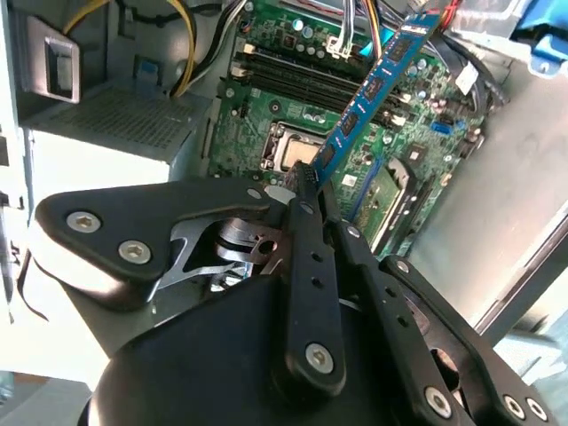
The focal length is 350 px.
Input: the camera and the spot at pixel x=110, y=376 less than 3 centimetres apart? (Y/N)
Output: N
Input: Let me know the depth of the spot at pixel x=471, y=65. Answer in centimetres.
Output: 25 centimetres
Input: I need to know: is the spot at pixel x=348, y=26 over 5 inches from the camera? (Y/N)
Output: Y
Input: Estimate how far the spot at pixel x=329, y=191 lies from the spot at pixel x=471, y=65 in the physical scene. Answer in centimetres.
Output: 18 centimetres
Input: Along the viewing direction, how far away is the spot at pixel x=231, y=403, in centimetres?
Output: 6 centimetres
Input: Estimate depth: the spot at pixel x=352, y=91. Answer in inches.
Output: 12 inches
